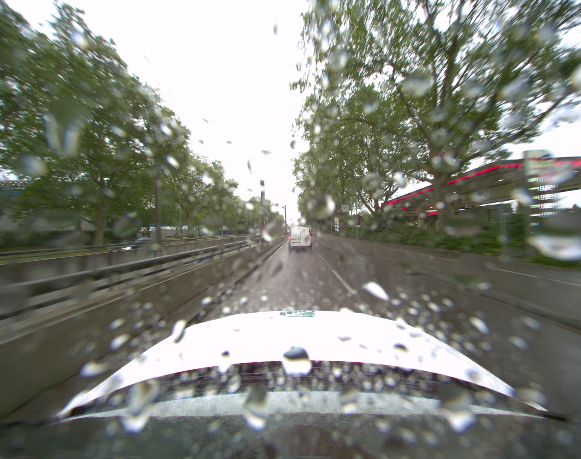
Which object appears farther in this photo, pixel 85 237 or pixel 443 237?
pixel 85 237

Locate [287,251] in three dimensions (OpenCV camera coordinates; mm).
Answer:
(-534, 1654, 15405)

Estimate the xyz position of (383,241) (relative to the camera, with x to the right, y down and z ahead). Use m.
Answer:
(8.63, 1.28, 21.18)

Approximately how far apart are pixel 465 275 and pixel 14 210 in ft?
114

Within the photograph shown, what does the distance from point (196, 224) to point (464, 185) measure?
69.3 metres

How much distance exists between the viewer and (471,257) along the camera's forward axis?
29.9 feet

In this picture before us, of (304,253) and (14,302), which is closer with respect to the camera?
(14,302)

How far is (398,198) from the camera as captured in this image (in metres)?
31.2

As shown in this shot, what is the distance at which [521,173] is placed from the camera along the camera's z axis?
8836 mm

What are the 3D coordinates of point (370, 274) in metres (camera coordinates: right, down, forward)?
(2.58, 1.56, 7.41)

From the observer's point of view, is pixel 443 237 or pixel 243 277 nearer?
pixel 243 277

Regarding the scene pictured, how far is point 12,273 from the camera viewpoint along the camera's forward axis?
25.0ft

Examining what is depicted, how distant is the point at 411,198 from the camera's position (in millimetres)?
27551

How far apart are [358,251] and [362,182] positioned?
23.3 meters

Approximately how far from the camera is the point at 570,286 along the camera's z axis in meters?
4.74

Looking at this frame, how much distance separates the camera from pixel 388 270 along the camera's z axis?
8232 mm

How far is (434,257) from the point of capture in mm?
9794

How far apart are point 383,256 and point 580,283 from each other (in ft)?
21.4

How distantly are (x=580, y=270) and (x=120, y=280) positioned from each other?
1901cm

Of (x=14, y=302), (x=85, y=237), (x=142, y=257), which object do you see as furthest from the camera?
(x=85, y=237)

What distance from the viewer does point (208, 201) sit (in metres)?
54.8

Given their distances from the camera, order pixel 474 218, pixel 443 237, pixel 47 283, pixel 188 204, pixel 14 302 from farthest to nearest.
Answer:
pixel 188 204
pixel 474 218
pixel 443 237
pixel 47 283
pixel 14 302

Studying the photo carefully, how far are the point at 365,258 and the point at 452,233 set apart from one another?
522cm
